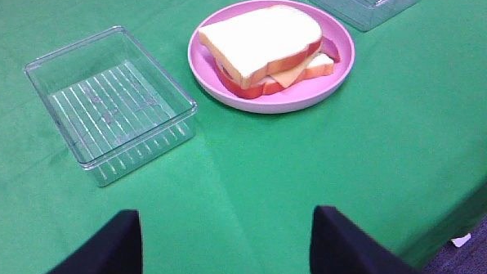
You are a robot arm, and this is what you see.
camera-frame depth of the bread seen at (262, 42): 49.0 cm
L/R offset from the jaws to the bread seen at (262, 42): 5.3 cm right
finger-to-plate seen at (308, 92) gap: 40.0 cm
